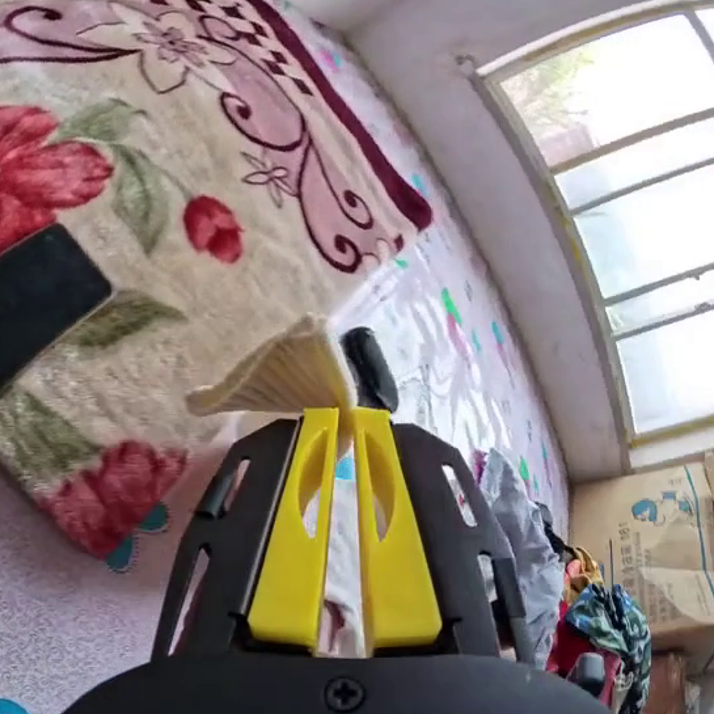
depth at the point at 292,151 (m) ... 0.73
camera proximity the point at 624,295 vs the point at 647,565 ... point at 647,565
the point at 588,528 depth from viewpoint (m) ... 1.86
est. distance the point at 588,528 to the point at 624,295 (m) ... 1.44
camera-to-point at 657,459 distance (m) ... 1.98
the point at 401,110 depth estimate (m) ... 1.78
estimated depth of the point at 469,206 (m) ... 1.88
